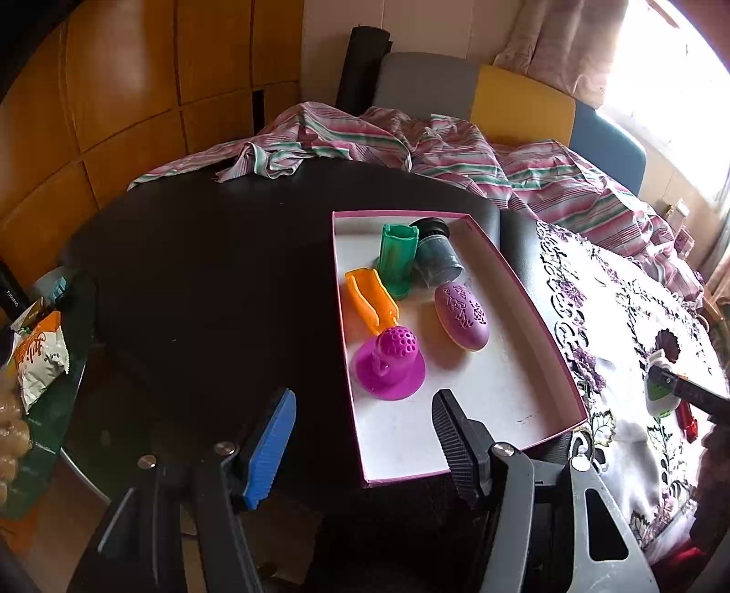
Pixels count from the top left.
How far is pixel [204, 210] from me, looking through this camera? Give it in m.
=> I'd estimate 0.395 meters.
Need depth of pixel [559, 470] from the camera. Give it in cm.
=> Somewhere near 6.4 centimeters.
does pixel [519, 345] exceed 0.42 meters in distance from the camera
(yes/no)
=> no
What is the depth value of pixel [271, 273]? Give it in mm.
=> I'd say 300 millimeters.
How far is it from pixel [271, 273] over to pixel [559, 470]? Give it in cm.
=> It comes to 30.5 centimeters.
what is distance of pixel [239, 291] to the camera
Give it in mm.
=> Somewhere near 281 millimeters.
